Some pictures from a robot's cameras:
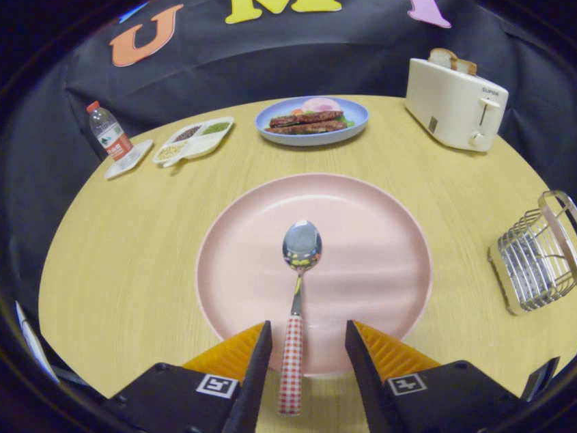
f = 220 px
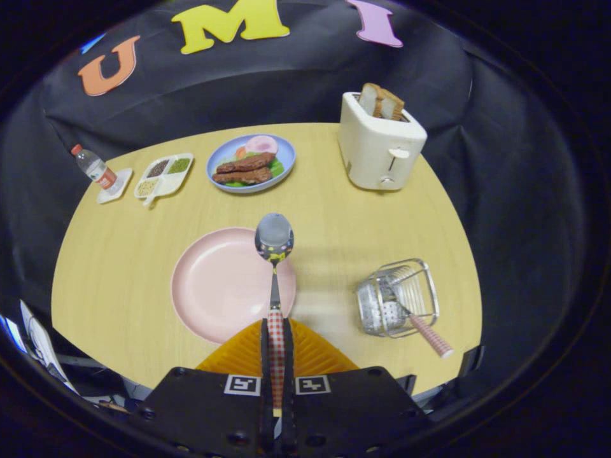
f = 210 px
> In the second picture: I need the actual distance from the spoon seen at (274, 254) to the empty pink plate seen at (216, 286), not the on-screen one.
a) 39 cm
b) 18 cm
b) 18 cm
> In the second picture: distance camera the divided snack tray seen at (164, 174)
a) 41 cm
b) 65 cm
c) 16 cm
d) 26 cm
a) 41 cm
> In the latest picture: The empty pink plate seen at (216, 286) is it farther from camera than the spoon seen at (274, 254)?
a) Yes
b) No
a) Yes
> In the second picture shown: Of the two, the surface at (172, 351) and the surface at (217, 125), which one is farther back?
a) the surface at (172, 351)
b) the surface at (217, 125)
b) the surface at (217, 125)
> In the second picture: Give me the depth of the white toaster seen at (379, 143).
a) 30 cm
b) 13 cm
a) 30 cm
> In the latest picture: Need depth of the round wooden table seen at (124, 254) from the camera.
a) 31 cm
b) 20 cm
a) 31 cm
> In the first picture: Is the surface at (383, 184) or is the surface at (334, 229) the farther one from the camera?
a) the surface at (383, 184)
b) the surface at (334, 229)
a) the surface at (383, 184)
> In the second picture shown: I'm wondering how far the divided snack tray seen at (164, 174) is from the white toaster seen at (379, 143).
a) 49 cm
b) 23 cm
a) 49 cm
